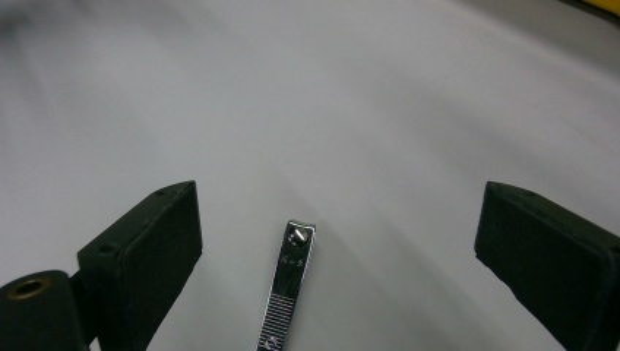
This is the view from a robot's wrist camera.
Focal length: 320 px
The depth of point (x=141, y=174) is 15.8 centimetres.
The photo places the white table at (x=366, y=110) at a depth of 17.1 centimetres.
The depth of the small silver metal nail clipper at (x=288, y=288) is 11.9 centimetres.
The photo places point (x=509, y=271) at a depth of 8.2 centimetres.
